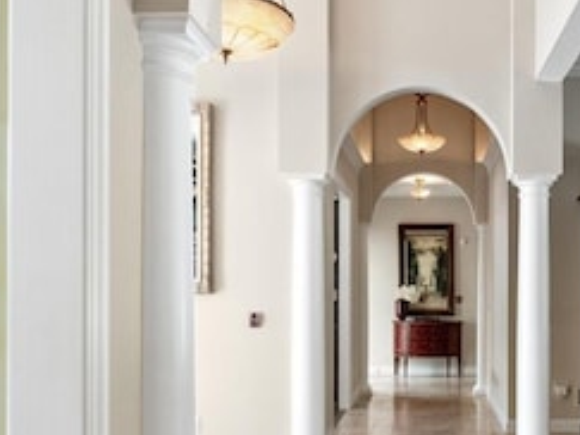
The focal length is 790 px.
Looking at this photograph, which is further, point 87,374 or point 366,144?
point 366,144

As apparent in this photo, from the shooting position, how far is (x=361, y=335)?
9.33m

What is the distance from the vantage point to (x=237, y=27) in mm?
4108

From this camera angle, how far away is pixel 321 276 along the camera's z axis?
18.0 feet

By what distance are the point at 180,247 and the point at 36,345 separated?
0.52 meters

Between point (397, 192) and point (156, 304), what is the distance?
10479mm

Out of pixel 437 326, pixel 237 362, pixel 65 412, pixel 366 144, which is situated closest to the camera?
pixel 65 412

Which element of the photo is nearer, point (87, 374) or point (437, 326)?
point (87, 374)

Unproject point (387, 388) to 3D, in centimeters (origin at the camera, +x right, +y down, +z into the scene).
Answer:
(126, 219, 1003)

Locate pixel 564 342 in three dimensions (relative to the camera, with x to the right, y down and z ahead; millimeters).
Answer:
(2374, 1085, 6538)

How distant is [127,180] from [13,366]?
57 cm

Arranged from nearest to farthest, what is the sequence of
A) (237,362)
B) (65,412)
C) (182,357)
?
1. (65,412)
2. (182,357)
3. (237,362)

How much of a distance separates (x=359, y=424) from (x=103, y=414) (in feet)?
18.2

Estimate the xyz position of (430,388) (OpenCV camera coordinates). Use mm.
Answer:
(1806, 2190, 9919)

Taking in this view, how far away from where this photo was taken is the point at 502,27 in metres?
5.34

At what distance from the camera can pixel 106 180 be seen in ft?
7.14

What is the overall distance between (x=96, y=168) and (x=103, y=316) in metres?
0.37

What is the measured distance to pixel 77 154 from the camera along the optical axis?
2.13 meters

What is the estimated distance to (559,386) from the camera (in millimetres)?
6519

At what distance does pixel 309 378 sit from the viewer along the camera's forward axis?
5.34 m

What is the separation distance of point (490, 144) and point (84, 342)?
6.86 meters

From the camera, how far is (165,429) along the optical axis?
93.5 inches

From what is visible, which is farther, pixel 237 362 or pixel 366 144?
pixel 366 144
